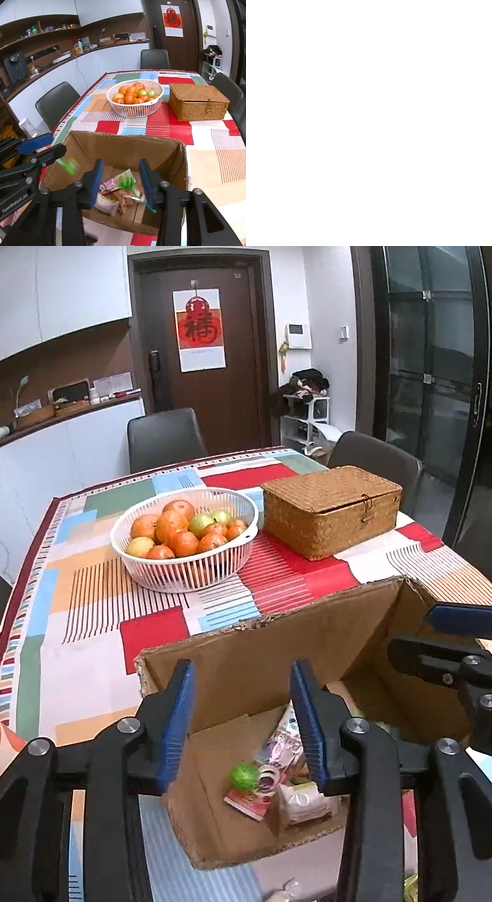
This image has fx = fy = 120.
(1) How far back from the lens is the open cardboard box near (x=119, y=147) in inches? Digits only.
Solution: 9.3
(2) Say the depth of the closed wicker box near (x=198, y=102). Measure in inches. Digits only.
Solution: 14.2
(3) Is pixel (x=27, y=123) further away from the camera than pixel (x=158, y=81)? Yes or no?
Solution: No.
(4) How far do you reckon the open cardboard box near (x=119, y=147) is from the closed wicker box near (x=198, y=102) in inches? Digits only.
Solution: 13.1
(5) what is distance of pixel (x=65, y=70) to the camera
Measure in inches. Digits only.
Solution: 46.3
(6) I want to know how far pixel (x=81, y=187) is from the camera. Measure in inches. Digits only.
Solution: 2.5
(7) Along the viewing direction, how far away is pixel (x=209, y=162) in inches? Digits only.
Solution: 10.7
